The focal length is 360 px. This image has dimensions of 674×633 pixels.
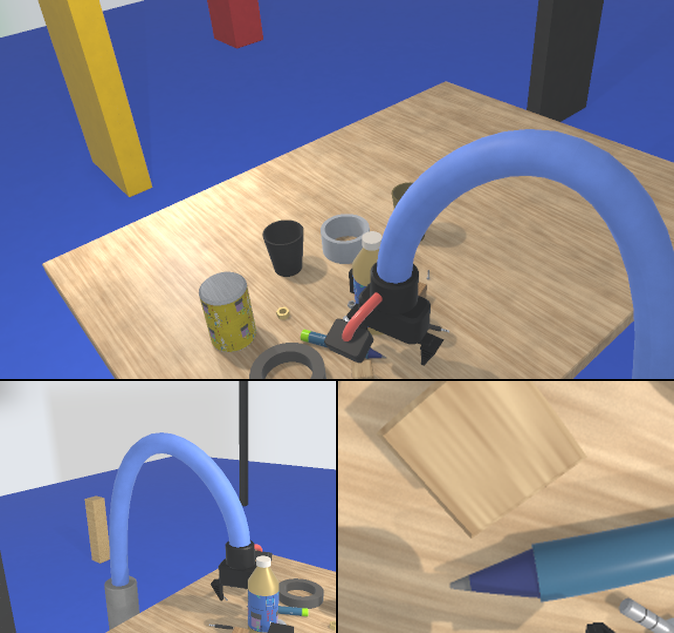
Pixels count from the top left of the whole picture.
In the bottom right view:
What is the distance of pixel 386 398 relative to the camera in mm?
94

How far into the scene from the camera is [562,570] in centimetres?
10.1

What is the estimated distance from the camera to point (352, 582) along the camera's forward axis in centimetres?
12.0

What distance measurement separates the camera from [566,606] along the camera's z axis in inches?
5.06

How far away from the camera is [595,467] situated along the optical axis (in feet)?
0.347
